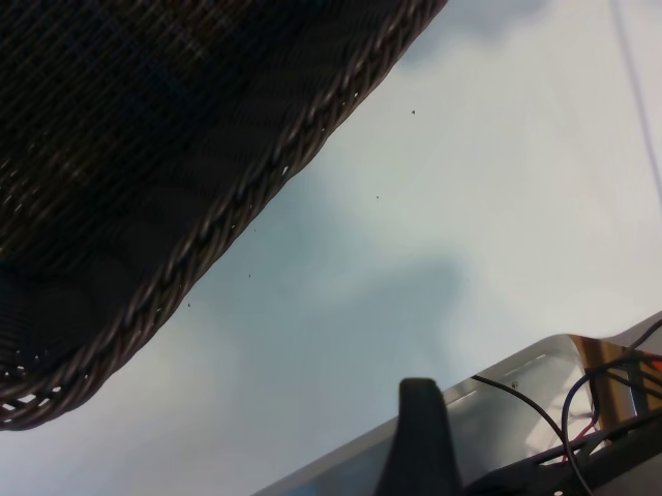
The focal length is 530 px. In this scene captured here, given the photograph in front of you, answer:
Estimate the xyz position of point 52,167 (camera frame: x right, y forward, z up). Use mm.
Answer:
(-138, 263, 32)

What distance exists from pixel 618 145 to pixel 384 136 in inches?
7.54

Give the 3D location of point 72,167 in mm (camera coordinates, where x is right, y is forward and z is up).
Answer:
(-129, 265, 33)

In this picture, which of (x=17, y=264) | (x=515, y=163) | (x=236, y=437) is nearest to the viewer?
(x=17, y=264)

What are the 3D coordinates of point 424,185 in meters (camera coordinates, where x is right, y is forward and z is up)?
(0.056, 0.345, 0.031)

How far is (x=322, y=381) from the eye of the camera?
12.80 inches

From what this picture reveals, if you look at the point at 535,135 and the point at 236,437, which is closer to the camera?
the point at 236,437

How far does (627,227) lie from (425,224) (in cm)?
17.4

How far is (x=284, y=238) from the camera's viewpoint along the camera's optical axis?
31.3 centimetres

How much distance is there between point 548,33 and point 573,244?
0.149 m

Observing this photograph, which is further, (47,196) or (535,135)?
(535,135)

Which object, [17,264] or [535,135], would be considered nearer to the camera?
[17,264]

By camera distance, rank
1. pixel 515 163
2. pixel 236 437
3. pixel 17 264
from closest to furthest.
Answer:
pixel 17 264 < pixel 236 437 < pixel 515 163

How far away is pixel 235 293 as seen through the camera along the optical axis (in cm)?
30.3

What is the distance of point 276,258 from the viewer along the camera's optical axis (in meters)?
0.311

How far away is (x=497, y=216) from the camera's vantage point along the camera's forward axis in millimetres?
366

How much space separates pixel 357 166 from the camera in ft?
1.073

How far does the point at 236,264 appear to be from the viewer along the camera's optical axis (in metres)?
0.303

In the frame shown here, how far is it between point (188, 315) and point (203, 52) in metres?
0.141

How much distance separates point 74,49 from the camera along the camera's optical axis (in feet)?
0.858

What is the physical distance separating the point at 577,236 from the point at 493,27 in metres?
0.159

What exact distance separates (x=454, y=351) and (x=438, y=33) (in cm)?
20.8

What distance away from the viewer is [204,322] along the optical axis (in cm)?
29.8
